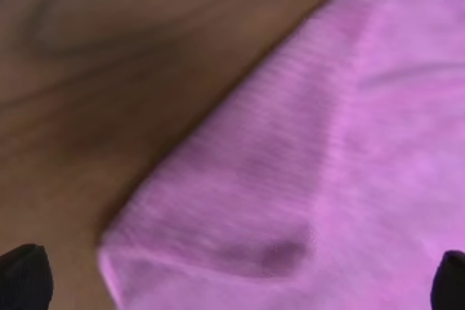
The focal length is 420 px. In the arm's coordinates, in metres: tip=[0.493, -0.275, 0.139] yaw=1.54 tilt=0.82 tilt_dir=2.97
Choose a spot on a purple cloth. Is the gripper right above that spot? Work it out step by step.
Purple cloth: at (383, 155)
Going straight down, the gripper lands at: (197, 271)
Gap right in the picture: about 0.113 m
Gap up in the picture: about 0.071 m
Picture right, in the arm's axes = (cos(yaw), sin(yaw)) = (cos(1.54), sin(1.54)) = (0.031, 1.000)
Picture up, in the arm's axes = (-sin(yaw), cos(yaw)) = (-1.000, 0.031)
Move = gap right * picture right + gap up * picture up = 0.113 * (0.031, 1.000) + 0.071 * (-1.000, 0.031) = (-0.067, 0.115) m
New position = tip + move = (0.493, -0.275) + (-0.067, 0.115) = (0.426, -0.160) m
Length of the move = sqrt((-0.067)^2 + 0.115^2) = 0.133 m
Lined up (within 0.02 m)? 0.133 >= 0.02, so no
